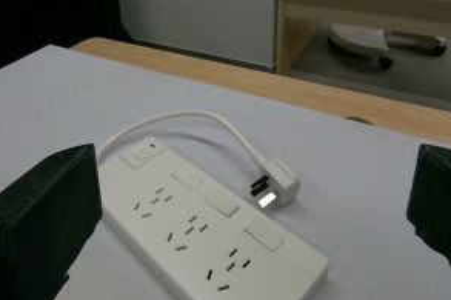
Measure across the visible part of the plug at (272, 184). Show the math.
Physical size ≈ 3.1 cm
Endpoints: (262, 174), (288, 200)
Size in the image = √((288 - 262)² + (200 - 174)²) = 37 px
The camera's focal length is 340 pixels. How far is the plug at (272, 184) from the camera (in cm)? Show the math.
Distance = focal length · physical size / size in the image = 340 · 3.1 / 37 = 28.5 cm
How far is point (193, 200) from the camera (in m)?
0.28
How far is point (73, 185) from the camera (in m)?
0.08
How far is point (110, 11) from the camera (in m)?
1.50
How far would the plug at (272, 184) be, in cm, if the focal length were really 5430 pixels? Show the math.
Distance = focal length · physical size / size in the image = 5430 · 3.1 / 37 = 454.9 cm
